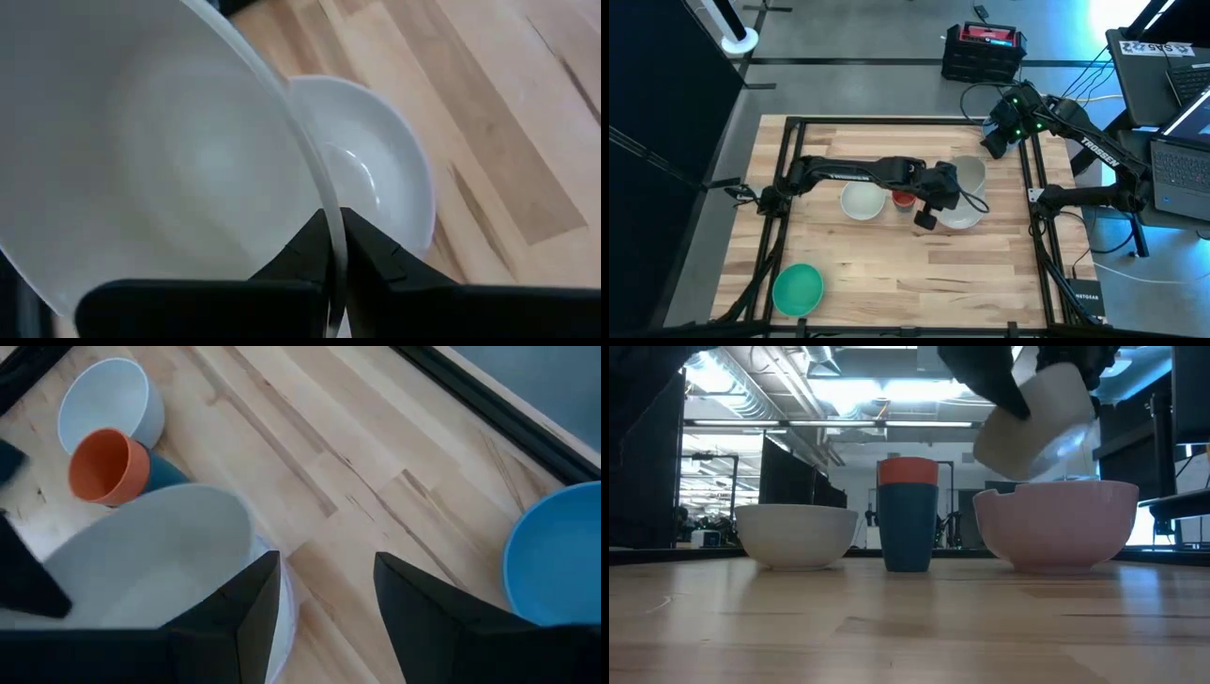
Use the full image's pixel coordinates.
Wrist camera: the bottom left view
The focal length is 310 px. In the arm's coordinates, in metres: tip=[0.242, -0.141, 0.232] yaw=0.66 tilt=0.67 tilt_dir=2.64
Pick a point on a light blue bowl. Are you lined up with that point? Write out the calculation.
Light blue bowl: at (556, 562)
Spot straight below the gripper: (378, 584)
Gap right in the picture ≈ 0.169 m
Gap up in the picture ≈ 0.018 m
Picture right, in the arm's axes = (cos(yaw), sin(yaw)) = (cos(0.66), sin(0.66)) = (0.790, 0.613)
Picture up, in the arm's axes = (-sin(yaw), cos(yaw)) = (-0.613, 0.790)
Move = gap right × picture right + gap up × picture up = 0.169 × (0.790, 0.613) + 0.018 × (-0.613, 0.790) = (0.122, 0.118) m
Goal = tip + move = (0.242, -0.141) + (0.122, 0.118) = (0.364, -0.023) m
Length of the move = √(0.122² + 0.118²) = 0.170 m
Lined up (within 0.02 m)? 0.170 ≥ 0.02, so no
